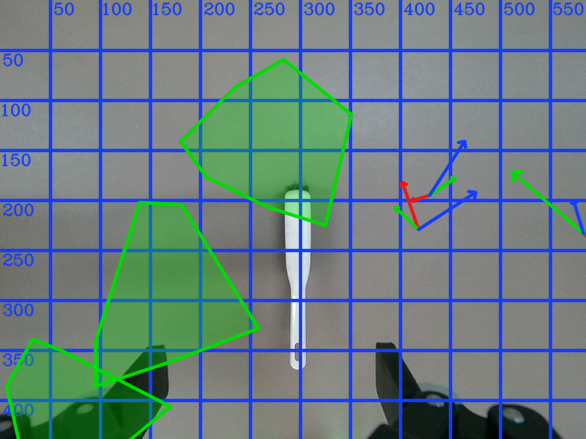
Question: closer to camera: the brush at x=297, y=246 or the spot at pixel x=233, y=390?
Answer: The brush at x=297, y=246.

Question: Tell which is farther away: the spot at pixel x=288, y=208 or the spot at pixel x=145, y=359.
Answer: The spot at pixel x=288, y=208.

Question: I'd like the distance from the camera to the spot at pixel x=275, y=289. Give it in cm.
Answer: 60.8 cm.

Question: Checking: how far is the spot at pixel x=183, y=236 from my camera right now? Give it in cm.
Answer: 59.0 cm.

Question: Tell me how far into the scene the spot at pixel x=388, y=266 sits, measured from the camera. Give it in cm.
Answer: 59.6 cm.

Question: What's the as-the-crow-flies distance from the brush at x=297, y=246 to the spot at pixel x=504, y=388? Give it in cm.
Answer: 47.7 cm.

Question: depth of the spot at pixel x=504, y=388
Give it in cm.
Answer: 64.2 cm.

